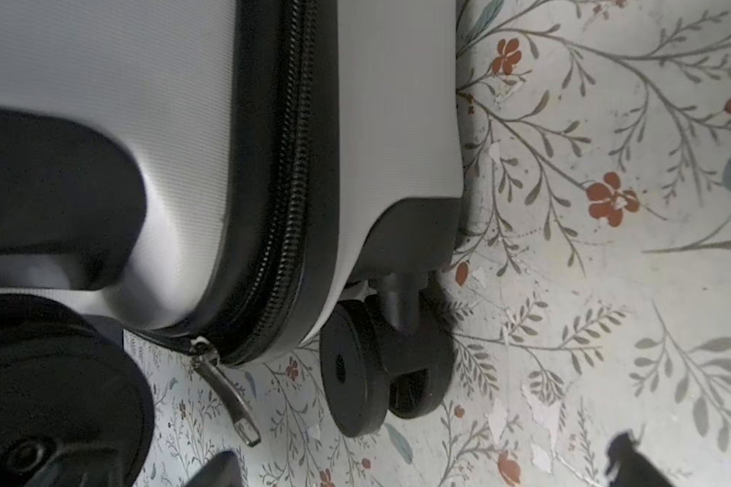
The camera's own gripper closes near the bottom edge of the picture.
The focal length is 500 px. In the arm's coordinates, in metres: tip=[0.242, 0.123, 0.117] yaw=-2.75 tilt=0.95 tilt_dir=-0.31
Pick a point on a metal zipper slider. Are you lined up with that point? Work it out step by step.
Metal zipper slider: pixel (202, 351)
Spot straight below the gripper: (652, 375)
Error right in the image ≈ -0.101 m
Error up in the image ≈ 0.009 m
Image right, in the arm's axes = (cos(yaw), sin(yaw)) = (cos(-2.75), sin(-2.75)) = (-0.924, -0.382)
Image up, in the arm's axes = (-sin(yaw), cos(yaw)) = (0.382, -0.924)
Move = error right · image right + error up · image up = -0.101 · (-0.924, -0.382) + 0.009 · (0.382, -0.924) = (0.097, 0.030) m
Target = tip + move = (0.242, 0.123) + (0.097, 0.030) = (0.339, 0.153) m
Distance to move = √(0.097² + 0.030²) = 0.102 m
Lined up (within 0.02 m)? 0.102 ≥ 0.02, so no
